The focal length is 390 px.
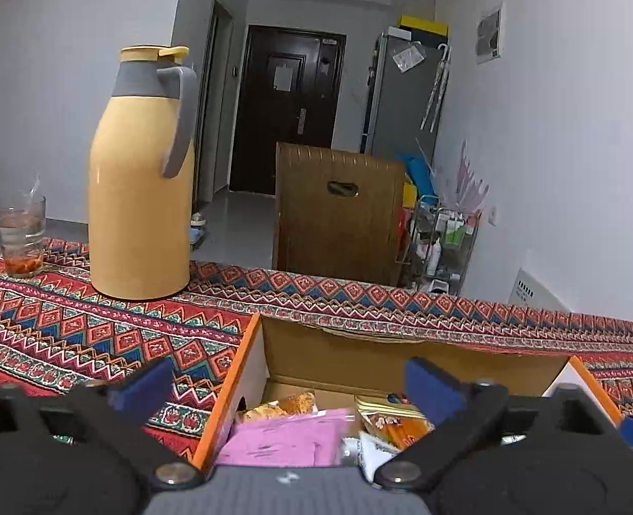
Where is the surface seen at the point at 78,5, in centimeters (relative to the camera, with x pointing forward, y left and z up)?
(195.0, 168.6, 186.6)

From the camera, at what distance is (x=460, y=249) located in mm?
1965

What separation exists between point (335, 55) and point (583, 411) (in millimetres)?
4746

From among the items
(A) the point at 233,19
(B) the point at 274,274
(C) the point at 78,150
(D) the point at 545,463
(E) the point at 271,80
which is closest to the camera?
(D) the point at 545,463

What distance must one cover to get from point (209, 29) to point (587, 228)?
3.126 metres

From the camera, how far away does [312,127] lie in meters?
4.456

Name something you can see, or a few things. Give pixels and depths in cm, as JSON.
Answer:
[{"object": "tabletop", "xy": [53, 329], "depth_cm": 33.6}, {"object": "thermos", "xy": [140, 195], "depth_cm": 39.4}]

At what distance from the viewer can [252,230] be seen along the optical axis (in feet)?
10.667

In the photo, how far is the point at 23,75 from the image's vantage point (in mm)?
2092

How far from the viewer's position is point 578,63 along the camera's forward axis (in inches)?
41.34

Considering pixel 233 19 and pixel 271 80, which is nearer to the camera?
pixel 233 19

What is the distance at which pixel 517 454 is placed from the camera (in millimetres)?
59

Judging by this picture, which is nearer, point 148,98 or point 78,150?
point 148,98

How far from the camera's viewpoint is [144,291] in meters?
0.432

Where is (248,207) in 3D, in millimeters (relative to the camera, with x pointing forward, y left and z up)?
(3954, 708, 526)

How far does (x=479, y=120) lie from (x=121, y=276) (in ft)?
7.069

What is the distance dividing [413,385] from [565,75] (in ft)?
5.168

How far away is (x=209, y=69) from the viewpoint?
125.29 inches
